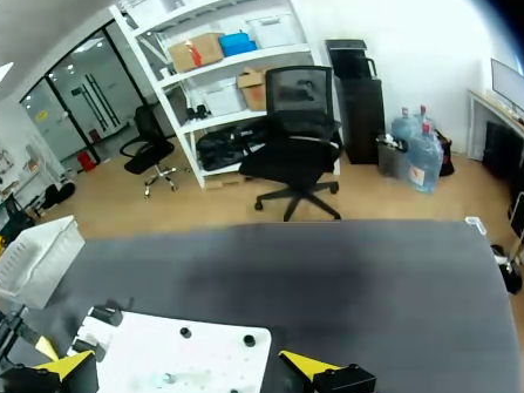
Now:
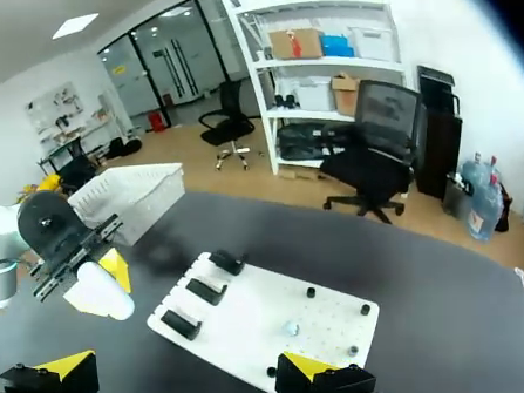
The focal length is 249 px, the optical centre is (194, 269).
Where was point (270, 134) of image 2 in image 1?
[188, 149]
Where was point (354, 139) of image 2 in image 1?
[272, 131]
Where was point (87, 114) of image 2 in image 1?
[18, 167]
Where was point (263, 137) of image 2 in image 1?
[183, 154]
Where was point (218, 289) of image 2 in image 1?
[102, 344]
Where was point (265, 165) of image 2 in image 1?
[193, 181]
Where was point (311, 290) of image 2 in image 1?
[185, 330]
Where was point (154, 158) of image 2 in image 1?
[86, 200]
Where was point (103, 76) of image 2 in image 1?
[28, 125]
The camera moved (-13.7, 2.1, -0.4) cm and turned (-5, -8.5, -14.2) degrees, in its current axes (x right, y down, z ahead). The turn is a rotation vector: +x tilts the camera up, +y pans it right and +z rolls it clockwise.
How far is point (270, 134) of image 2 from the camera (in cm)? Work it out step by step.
In image 1: (188, 149)
Lens distortion: too large to triangulate
Estimated depth ≈ 175.6 cm
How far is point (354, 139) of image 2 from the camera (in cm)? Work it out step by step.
In image 1: (272, 131)
Lens distortion: too large to triangulate
Estimated depth ≈ 127.4 cm
